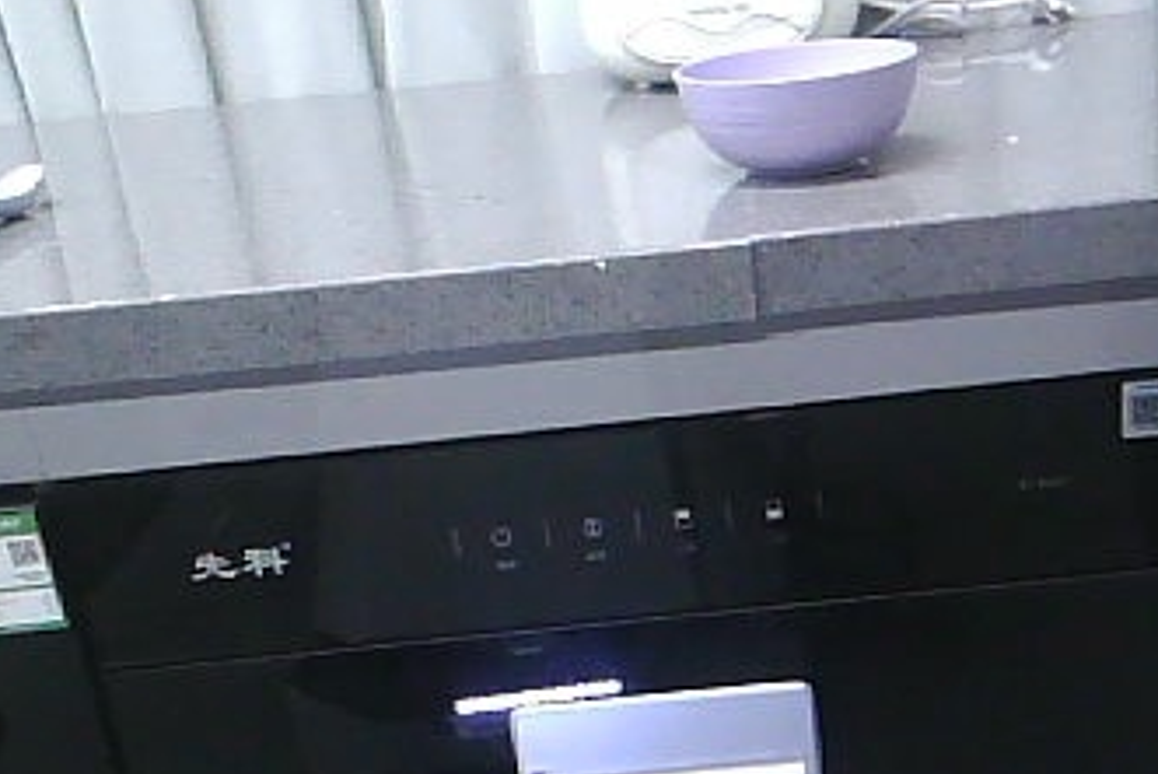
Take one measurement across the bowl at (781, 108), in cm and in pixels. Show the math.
Real size ≈ 11.9 cm
Edge pixels: (683, 108), (907, 108)
Size in pixels = 907 − 683 = 224 px
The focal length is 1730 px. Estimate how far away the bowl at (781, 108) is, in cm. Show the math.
Depth = focal length × real size / size in pixels = 1730 × 11.9 / 224 = 91.9 cm
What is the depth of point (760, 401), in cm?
87.3
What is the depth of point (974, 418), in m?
0.88
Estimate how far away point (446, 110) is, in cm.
128.0
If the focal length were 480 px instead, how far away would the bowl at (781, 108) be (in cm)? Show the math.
Depth = focal length × real size / size in pixels = 480 × 11.9 / 224 = 25.5 cm
